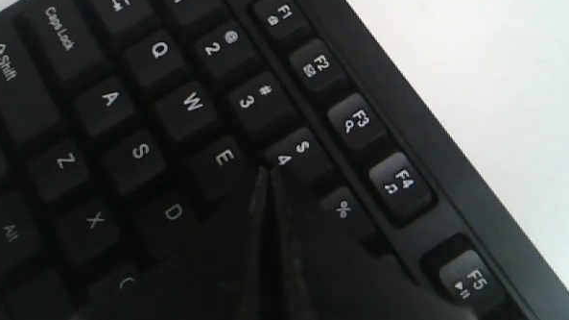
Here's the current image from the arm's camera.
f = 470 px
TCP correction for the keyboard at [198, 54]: 20 mm to the left, 36 mm up
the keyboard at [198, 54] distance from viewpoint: 138 mm
